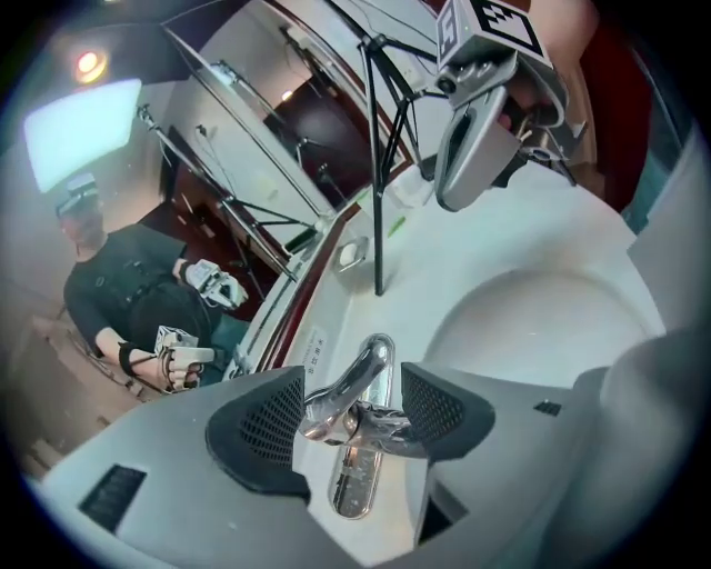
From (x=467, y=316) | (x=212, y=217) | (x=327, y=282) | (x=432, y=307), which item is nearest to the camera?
(x=467, y=316)

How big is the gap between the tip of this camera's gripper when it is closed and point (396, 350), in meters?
0.158

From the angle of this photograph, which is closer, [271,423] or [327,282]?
[271,423]

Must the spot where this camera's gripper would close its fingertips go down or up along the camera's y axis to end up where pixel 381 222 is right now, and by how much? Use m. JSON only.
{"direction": "up", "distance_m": 0.158}

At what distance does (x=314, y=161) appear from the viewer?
609 millimetres

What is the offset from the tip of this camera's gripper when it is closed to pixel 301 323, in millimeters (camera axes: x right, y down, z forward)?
(-94, 16, 155)

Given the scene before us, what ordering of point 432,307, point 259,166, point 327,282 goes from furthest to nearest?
1. point 259,166
2. point 327,282
3. point 432,307

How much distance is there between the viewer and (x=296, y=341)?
0.249 metres

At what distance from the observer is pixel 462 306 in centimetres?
22.8

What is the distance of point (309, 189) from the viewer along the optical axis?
0.699 meters

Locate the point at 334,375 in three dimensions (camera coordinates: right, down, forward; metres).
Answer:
(-0.033, 0.166, 0.273)

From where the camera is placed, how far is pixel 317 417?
0.122 m

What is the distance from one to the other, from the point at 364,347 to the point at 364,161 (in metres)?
0.698

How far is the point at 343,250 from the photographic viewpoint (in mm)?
363

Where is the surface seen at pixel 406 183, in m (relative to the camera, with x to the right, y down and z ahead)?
(0.172, -0.322, 0.492)

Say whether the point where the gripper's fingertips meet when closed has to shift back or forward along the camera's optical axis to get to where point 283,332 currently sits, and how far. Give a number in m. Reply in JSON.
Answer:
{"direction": "forward", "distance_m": 0.127}

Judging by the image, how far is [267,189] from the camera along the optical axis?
0.713 metres

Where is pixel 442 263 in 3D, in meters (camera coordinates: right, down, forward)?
(0.173, -0.035, 0.302)

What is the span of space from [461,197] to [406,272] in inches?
9.69

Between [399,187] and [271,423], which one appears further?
[399,187]

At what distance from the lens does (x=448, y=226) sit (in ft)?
1.192

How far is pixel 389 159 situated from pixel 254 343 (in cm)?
68.3

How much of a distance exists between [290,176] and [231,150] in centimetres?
36.3

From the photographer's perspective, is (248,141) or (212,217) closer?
(248,141)

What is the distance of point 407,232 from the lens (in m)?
0.446

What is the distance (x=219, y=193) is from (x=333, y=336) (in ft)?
1.961

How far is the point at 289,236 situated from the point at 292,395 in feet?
3.159
